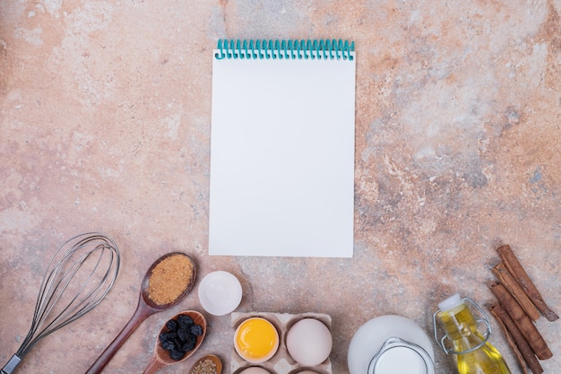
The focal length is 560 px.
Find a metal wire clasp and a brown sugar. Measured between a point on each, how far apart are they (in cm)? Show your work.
Metal wire clasp: at (478, 321), depth ≈ 54.3 cm
Brown sugar: at (169, 279), depth ≈ 55.2 cm
Offset across the image ≈ 30.5 cm
Depth offset = 55.2 - 54.3 = 0.9 cm
Distance = √(offset across the image² + depth offset²) = √(30.5² + 0.9²) = 30.5 cm
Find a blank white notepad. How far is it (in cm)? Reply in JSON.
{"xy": [282, 148], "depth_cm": 56.1}
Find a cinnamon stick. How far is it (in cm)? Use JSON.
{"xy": [525, 281], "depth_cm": 54.0}
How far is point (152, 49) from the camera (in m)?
0.567
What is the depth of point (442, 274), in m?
0.553
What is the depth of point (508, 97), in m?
0.554
